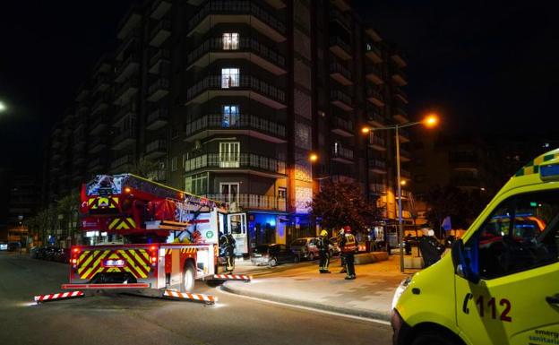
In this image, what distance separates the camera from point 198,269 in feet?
45.6

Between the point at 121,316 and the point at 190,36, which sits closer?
the point at 121,316

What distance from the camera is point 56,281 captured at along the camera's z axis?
18172 mm

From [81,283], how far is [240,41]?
3009cm

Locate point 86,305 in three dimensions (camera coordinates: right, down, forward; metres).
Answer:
(-4.75, 3.26, 10.91)

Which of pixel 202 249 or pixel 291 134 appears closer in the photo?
pixel 202 249

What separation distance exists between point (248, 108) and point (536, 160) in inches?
1368

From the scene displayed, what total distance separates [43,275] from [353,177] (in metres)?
35.1

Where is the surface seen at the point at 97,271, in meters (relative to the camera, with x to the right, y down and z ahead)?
(-4.58, 2.48, 11.15)

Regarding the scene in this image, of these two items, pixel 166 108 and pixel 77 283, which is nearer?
pixel 77 283

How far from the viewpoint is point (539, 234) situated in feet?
13.4

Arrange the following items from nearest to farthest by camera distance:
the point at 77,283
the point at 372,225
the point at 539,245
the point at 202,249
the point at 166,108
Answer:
the point at 539,245, the point at 77,283, the point at 202,249, the point at 372,225, the point at 166,108

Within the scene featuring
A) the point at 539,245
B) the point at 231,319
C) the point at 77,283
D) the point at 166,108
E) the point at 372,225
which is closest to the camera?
the point at 539,245

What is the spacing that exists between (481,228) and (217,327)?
5678 mm

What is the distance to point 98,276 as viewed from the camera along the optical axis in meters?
11.2

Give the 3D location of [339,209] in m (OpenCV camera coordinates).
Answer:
(4.38, 2.66, 32.12)

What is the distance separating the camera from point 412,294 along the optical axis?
14.1ft

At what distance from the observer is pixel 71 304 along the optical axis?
36.2 feet

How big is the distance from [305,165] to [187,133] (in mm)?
11508

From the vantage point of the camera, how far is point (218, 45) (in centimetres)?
3719

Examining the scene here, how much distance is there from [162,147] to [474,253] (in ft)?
135

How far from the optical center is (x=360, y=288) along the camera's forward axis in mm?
13227

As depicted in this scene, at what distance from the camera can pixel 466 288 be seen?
381cm
